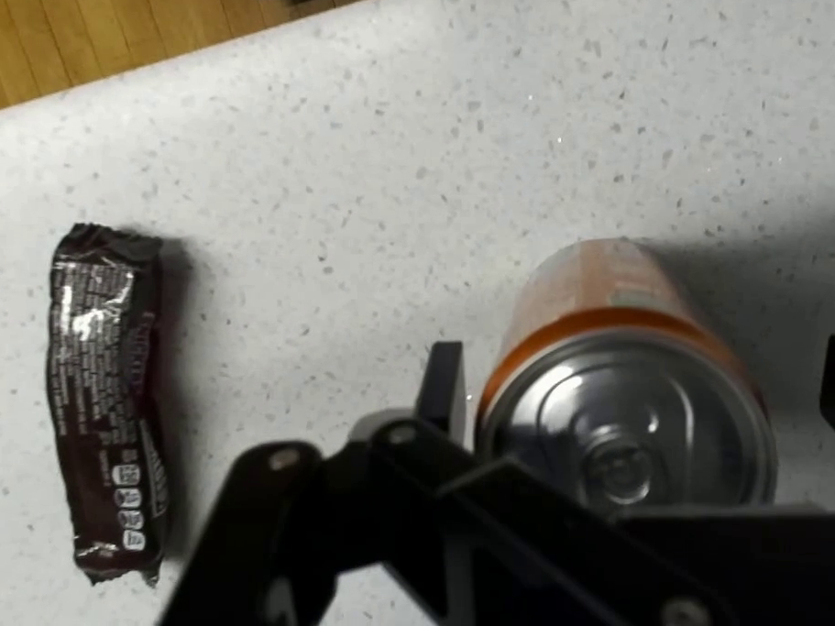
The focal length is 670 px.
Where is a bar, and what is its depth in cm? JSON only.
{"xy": [110, 406], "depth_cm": 21.1}
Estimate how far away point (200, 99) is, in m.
0.217
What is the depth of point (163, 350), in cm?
23.5
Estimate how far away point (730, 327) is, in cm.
22.0
